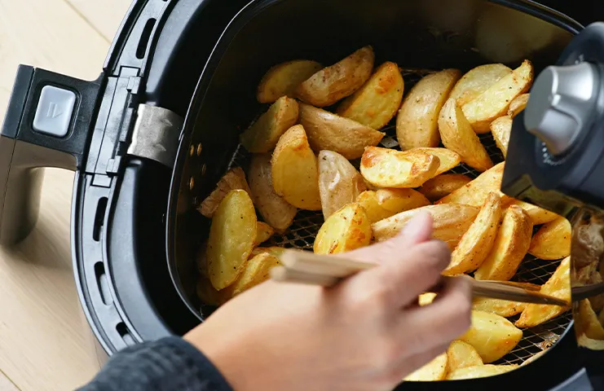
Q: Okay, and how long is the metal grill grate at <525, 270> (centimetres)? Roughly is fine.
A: About 22 cm, I think.
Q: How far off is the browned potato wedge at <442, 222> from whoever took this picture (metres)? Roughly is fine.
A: 0.58 m, roughly.
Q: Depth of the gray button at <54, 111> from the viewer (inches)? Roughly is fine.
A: 22 in.
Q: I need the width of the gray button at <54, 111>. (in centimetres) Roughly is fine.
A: 2 cm, roughly.
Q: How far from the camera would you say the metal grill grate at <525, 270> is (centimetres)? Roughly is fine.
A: Its depth is about 60 cm.
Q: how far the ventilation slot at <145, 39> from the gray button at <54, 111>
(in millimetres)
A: Around 67 mm, point to point.
